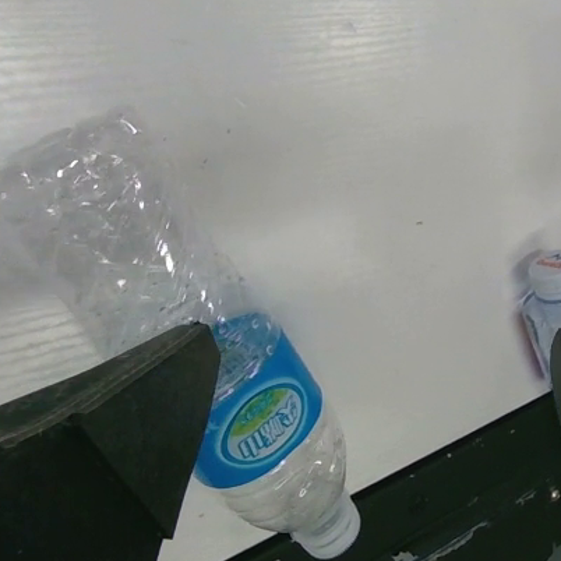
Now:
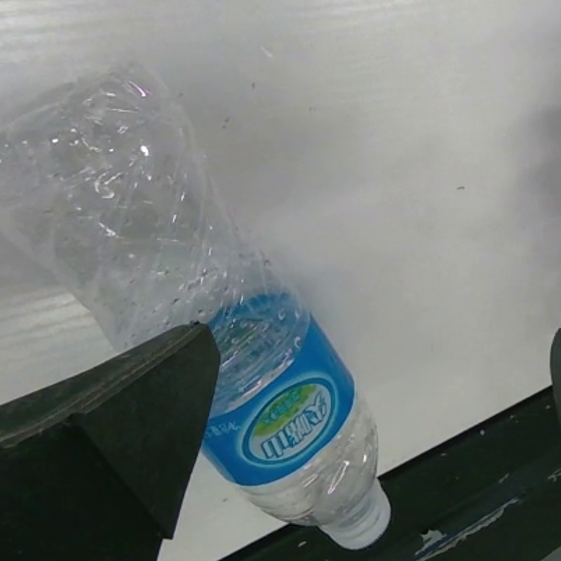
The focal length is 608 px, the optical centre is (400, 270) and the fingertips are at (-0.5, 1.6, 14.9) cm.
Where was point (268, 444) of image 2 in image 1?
[245, 444]
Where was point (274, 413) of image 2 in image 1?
[249, 414]
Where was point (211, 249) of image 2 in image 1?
[192, 273]
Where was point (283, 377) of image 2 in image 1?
[258, 380]
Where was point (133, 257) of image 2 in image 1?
[122, 280]
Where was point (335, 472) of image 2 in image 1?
[306, 475]
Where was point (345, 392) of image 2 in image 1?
[314, 398]
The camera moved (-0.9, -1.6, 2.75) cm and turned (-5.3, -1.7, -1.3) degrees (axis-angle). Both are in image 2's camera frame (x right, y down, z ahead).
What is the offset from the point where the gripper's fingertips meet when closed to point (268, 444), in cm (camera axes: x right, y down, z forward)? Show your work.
In image 1: (245, 444)
Lens distortion: small
Without the rotation = (245, 444) rotated by (5.3, 1.7, 1.3) degrees = (264, 380)
Disparity in y = 380 − 444 = -64 px
Pixels from centre = 380 − 270 = 110 px
Depth = (focal length × move down − pixels from centre × move ahead) ÷ disparity = (608 × (-1.6) − 110 × 2.75) ÷ (-64) = (-972.8 − 302.5) ÷ (-64) = -1275.3 ÷ (-64) = 19.9 cm
Right of the camera = (x − centre x) × depth ÷ focal length = (268 − 400) × 19.9 ÷ 608 = -4.3 cm
Down from the camera = (y − centre y) × depth ÷ focal length = (444 − 270) × 19.9 ÷ 608 = 5.7 cm
From the fingertips = (right, down, depth) − fingertips = (-4.3, 5.7, 19.9) − (-0.5, 1.6, 14.9) = (-3.8, 4.1, 5.0) cm
Would closing now pinch that exact spot? no
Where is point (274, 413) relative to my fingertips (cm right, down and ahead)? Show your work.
In image 1: (249, 414)
Lens distortion: small
Without the rotation = (249, 414) rotated by (5.3, 1.7, 1.3) degrees = (268, 352)
Disparity in y = 352 − 413 = -61 px
Pixels from centre = 352 − 270 = 82 px
Depth = (focal length × move down − pixels from centre × move ahead) ÷ disparity = (608 × (-1.6) − 82 × 2.75) ÷ (-61) = (-972.8 − 225.5) ÷ (-61) = -1198.3 ÷ (-61) = 19.6 cm
Right of the camera = (x − centre x) × depth ÷ focal length = (274 − 400) × 19.6 ÷ 608 = -4.1 cm
Down from the camera = (y − centre y) × depth ÷ focal length = (413 − 270) × 19.6 ÷ 608 = 4.6 cm
From the fingertips = (right, down, depth) − fingertips = (-4.1, 4.6, 19.6) − (-0.5, 1.6, 14.9) = (-3.6, 3.0, 4.7) cm
Would closing now pinch that exact spot? no
